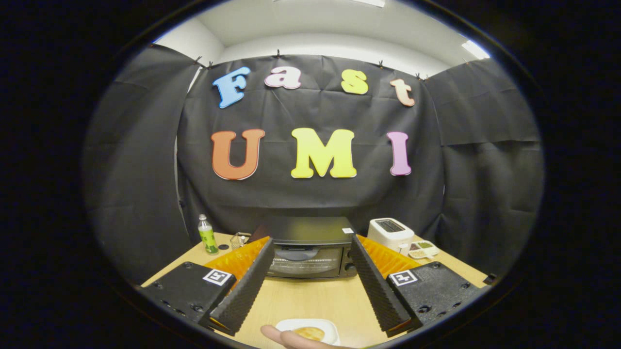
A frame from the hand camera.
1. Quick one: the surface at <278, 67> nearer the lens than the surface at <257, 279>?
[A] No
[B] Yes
A
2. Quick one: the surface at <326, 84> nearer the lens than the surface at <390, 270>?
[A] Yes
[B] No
B
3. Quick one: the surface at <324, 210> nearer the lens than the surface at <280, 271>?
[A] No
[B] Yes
A
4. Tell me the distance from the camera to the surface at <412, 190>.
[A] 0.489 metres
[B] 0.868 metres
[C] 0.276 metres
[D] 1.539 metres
B
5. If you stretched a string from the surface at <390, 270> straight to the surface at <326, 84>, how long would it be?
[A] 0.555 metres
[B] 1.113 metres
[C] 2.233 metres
B
